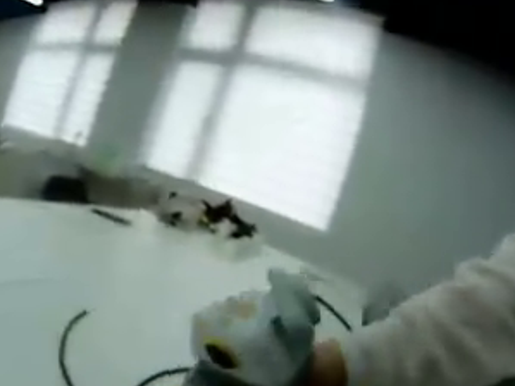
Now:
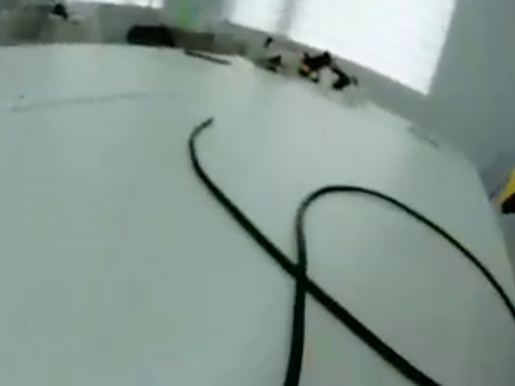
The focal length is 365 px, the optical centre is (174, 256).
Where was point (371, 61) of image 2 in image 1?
[272, 203]
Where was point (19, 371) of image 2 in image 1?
out of view
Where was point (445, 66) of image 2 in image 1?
[343, 201]
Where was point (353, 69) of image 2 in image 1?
[254, 214]
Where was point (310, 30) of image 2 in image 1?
[218, 175]
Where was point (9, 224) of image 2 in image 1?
out of view
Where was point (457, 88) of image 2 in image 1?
[354, 222]
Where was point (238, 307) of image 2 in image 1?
out of view
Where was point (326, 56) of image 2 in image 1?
[227, 204]
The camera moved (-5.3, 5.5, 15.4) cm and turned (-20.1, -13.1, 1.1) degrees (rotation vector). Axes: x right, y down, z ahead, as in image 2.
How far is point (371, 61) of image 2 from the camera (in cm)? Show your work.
Same point in image 1: (272, 203)
Lens distortion: too large to triangulate
Estimated depth ~ 180.7 cm
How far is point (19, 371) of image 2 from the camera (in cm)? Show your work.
Same point in image 1: out of view, so can't triangulate
Estimated depth ~ 13.4 cm
